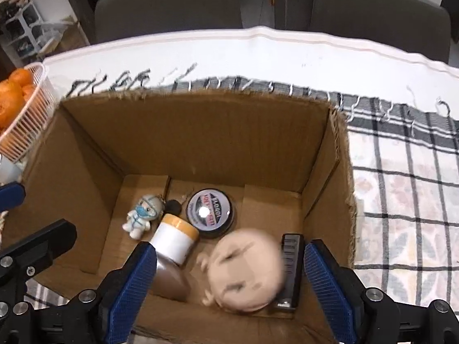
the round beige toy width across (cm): 6
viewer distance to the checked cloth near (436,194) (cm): 25
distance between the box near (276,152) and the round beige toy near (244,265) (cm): 10
